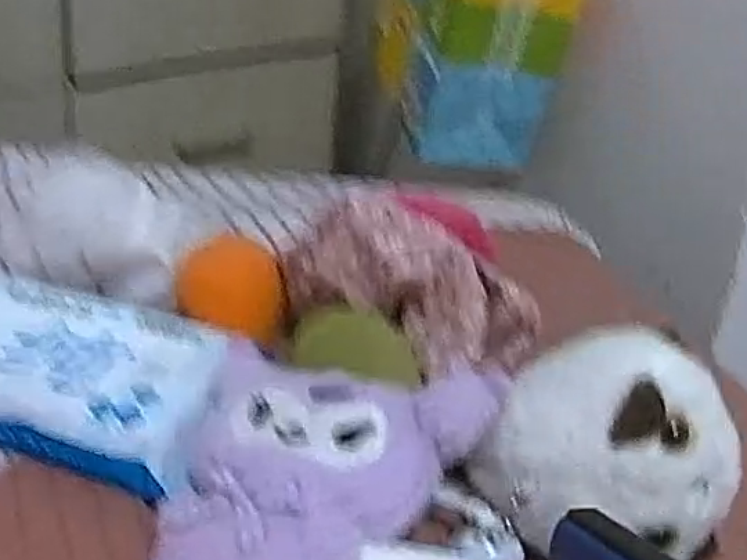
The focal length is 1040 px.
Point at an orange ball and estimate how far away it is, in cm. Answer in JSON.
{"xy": [227, 282], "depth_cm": 38.0}
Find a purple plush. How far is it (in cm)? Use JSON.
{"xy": [311, 463], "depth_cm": 28.4}
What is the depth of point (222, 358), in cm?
35.4
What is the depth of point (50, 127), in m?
1.13
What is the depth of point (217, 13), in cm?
114.9
